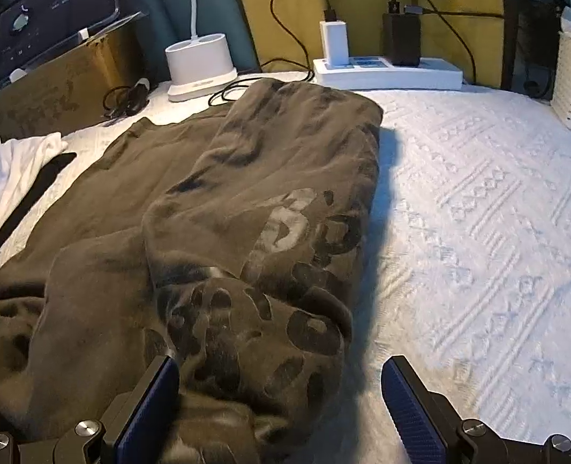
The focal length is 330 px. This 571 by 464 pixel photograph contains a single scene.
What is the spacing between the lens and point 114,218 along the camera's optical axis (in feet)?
0.702

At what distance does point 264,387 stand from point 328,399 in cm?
2.5

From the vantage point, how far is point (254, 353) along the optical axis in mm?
112

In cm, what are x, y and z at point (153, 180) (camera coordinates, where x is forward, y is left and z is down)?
(24.7, 10.5, -4.3)

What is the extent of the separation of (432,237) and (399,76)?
262 millimetres

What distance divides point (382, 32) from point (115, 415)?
47.6cm

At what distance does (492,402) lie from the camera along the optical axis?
111mm

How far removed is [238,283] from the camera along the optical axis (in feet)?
0.459

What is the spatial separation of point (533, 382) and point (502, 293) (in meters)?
0.053

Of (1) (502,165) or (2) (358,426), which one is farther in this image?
(1) (502,165)

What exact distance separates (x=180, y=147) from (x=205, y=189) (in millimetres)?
86

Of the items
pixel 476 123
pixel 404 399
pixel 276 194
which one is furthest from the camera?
pixel 476 123

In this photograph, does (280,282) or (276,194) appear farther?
(276,194)

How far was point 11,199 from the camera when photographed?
278mm

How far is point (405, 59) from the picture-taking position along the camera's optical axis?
349 millimetres

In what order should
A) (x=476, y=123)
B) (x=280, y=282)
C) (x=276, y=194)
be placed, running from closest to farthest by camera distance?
(x=280, y=282), (x=276, y=194), (x=476, y=123)

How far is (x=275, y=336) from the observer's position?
0.391 feet

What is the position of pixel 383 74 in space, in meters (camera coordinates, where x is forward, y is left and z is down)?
(0.354, -0.117, -0.193)

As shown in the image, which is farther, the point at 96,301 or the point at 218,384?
the point at 96,301

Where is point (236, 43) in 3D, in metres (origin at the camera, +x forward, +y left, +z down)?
(0.440, 0.072, -0.289)

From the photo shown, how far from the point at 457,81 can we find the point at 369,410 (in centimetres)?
39.9

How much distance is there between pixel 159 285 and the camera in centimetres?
14.4

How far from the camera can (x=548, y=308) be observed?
136mm
